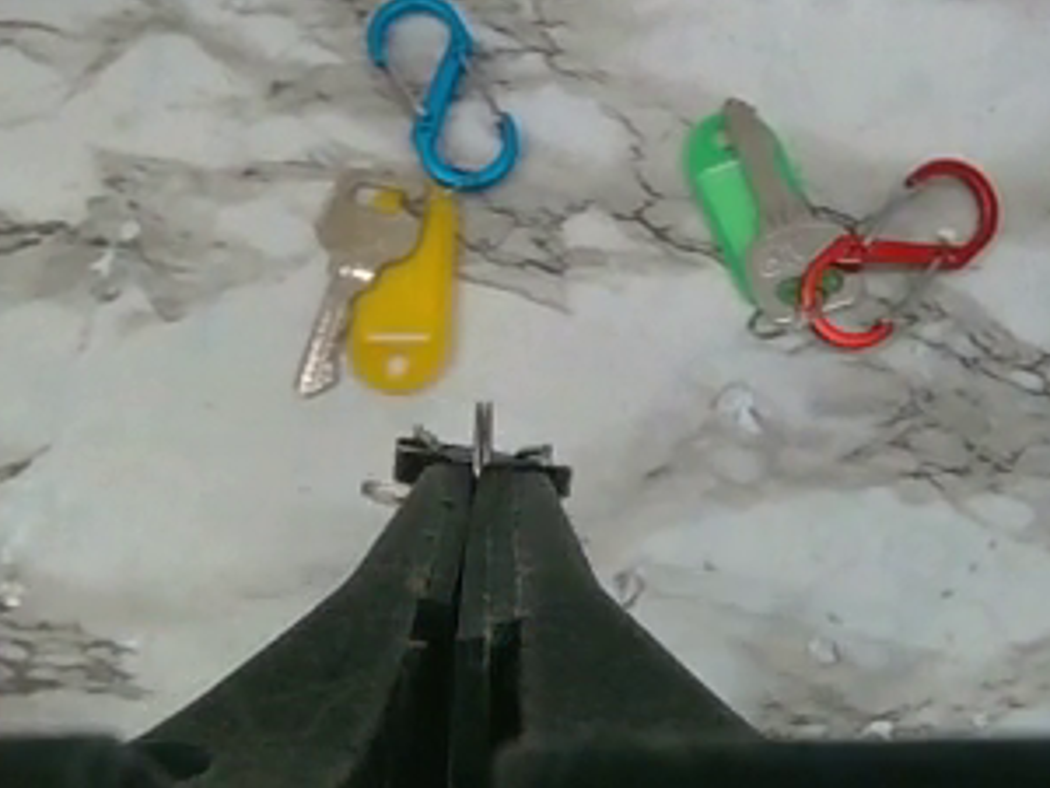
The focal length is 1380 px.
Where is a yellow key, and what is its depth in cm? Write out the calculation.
Location: (400, 327)
Edges: (369, 287), (453, 293)
Apparent span = √((453 - 369)² + (293 - 287)²) = 84 px
Actual span ≈ 1.9 cm
Distance = focal length × actual span / apparent span = 1380 × 1.9 / 84 = 31.2 cm
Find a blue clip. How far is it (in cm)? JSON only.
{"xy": [400, 5], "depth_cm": 32.1}
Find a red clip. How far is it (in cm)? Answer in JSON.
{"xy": [852, 250], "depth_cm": 29.4}
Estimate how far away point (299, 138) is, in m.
0.319
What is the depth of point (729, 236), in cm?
30.1
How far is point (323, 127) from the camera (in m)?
0.319
